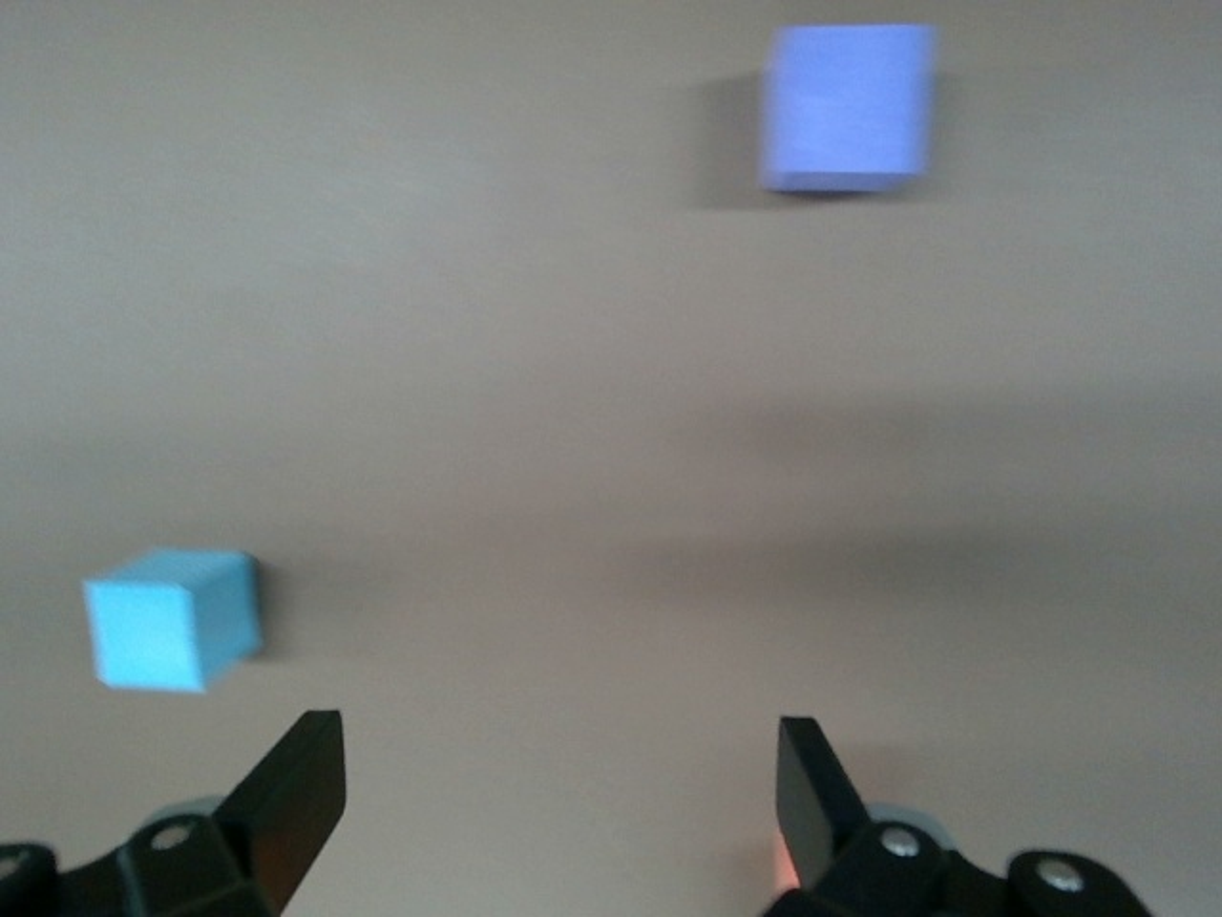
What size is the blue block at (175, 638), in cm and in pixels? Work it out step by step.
True size ≈ 8.6 cm
Opposite edges: (167, 551), (181, 690)
Size in the image = √((181 - 167)² + (690 - 551)²) = 140 px
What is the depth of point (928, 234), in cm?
38.6
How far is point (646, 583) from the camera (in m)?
0.442
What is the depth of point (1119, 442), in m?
0.401
